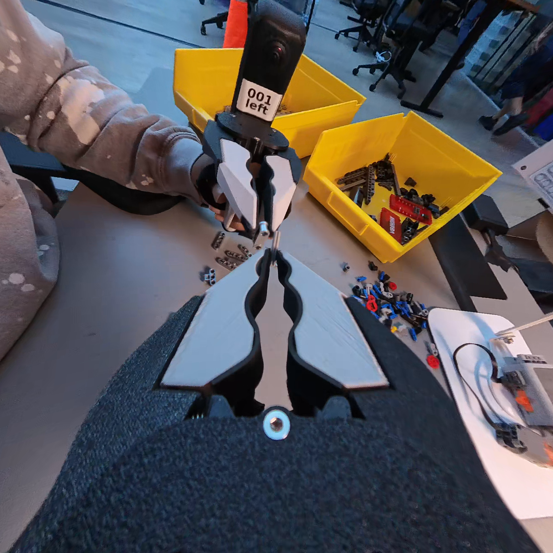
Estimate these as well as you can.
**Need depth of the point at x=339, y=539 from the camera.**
3.8 cm

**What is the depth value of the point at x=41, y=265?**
23.5 cm

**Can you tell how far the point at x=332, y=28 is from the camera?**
356.9 cm

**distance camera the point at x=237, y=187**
16.8 cm

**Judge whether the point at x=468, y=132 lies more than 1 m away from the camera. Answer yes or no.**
Yes

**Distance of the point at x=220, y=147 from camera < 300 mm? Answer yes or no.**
Yes

